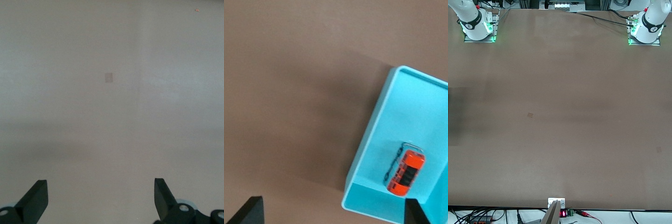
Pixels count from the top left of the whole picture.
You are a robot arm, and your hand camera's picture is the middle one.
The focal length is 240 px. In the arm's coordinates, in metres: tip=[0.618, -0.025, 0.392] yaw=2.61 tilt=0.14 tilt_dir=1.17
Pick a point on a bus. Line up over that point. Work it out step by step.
Bus: pixel (405, 175)
Spot straight below the gripper: (342, 99)
Gap right in the picture ≈ 0.139 m
Gap up in the picture ≈ -0.168 m
Picture right, in the arm's axes = (cos(yaw), sin(yaw)) = (cos(2.61), sin(2.61)) = (-0.862, 0.507)
Picture up, in the arm's axes = (-sin(yaw), cos(yaw)) = (-0.507, -0.862)
Move = gap right · picture right + gap up · picture up = 0.139 · (-0.862, 0.507) + (-0.168) · (-0.507, -0.862) = (-0.035, 0.215) m
Target = tip + move = (0.618, -0.025) + (-0.035, 0.215) = (0.583, 0.190) m
Length of the move = √((-0.035)² + 0.215²) = 0.218 m
Already lined up (within 0.02 m)? 0.218 ≥ 0.02, so no
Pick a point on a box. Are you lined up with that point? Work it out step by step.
Box: pixel (431, 116)
Spot straight below the gripper: (342, 99)
Gap right in the picture ≈ 0.208 m
Gap up in the picture ≈ -0.044 m
Picture right, in the arm's axes = (cos(yaw), sin(yaw)) = (cos(2.61), sin(2.61)) = (-0.862, 0.507)
Picture up, in the arm's axes = (-sin(yaw), cos(yaw)) = (-0.507, -0.862)
Move = gap right · picture right + gap up · picture up = 0.208 · (-0.862, 0.507) + (-0.044) · (-0.507, -0.862) = (-0.157, 0.143) m
Target = tip + move = (0.618, -0.025) + (-0.157, 0.143) = (0.461, 0.118) m
Length of the move = √((-0.157)² + 0.143²) = 0.212 m
Lined up (within 0.02 m)? 0.212 ≥ 0.02, so no
